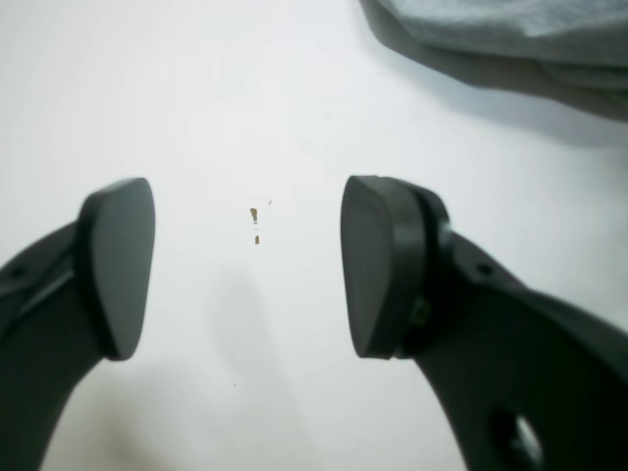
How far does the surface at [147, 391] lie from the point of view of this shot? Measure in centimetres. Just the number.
20.8
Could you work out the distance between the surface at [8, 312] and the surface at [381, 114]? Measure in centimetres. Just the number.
22.2
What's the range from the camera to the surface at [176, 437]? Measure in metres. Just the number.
0.195
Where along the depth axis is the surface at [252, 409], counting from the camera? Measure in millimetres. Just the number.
193
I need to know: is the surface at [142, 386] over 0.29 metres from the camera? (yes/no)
no
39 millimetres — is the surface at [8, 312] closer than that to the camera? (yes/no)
no
